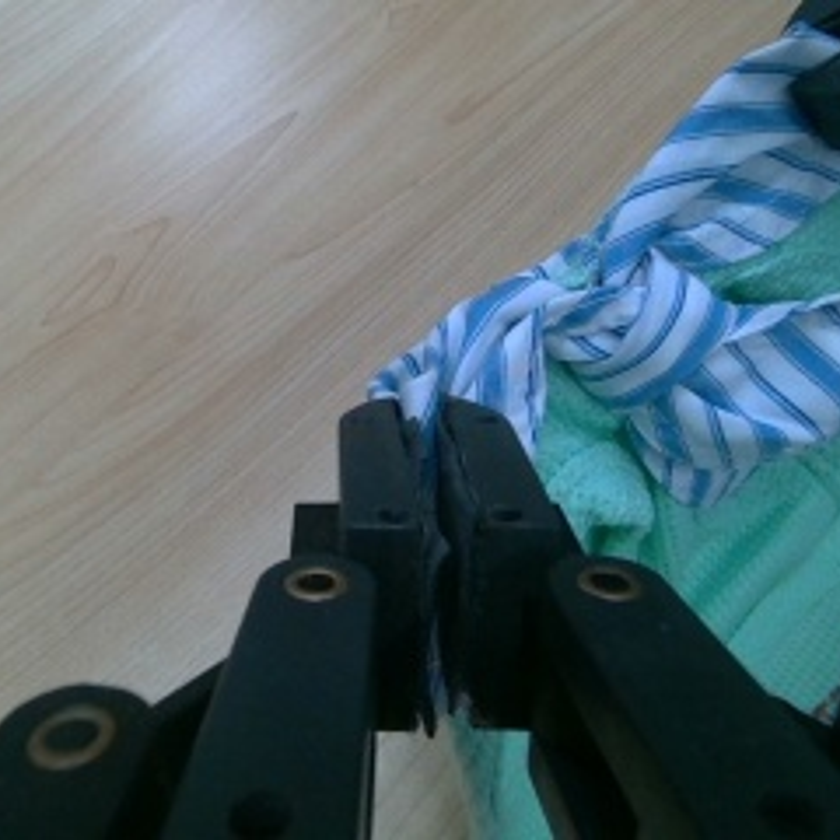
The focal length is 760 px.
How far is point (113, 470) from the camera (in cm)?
24.0
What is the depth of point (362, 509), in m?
0.08
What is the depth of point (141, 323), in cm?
26.4
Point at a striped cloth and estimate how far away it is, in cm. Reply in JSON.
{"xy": [733, 383], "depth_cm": 10.9}
